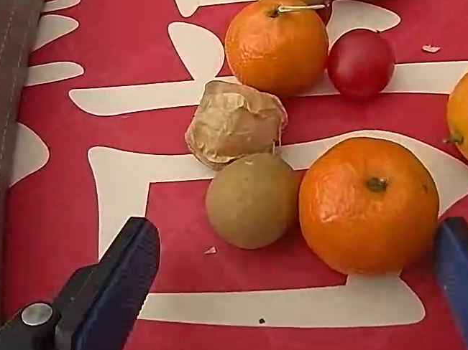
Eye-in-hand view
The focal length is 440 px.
Q: Hey, how wide's the cherry tomato at pixel (359, 64)?
A: 2.2 cm
Q: Hey, how wide's the tangerine at pixel (367, 197)?
A: 3.6 cm
Q: Between the cherry tomato at pixel (359, 64) and the brown kiwi at pixel (251, 197), what's closest to the camera?
A: the brown kiwi
